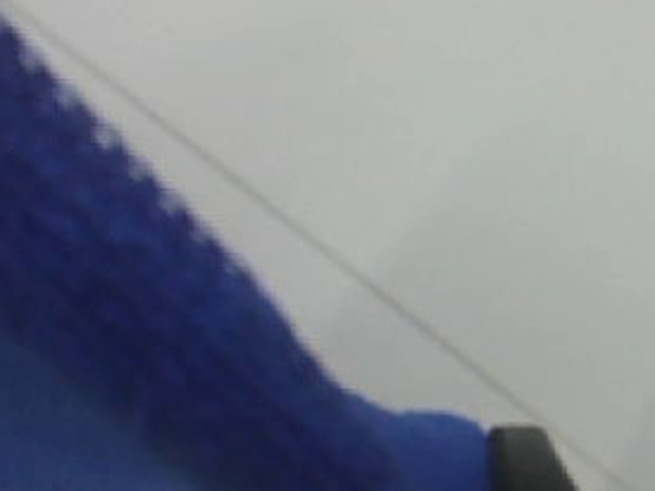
Has pixel (370, 63) got more than 100 centimetres of space between it and the camera? Return a boolean.
false
Is pixel (634, 220) out past 89 centimetres from the camera? Return a boolean.
false
Let me check the distance from pixel (377, 272) to pixel (370, 63). [cm]
13.4 centimetres
Has pixel (377, 272) got more than 30 centimetres of space between it and the camera? Return a boolean.
true
Does pixel (487, 101) lie beyond 28 centimetres of the camera? Return a boolean.
true
Distance, pixel (51, 5) to pixel (487, 101) in cm?
24.2 centimetres
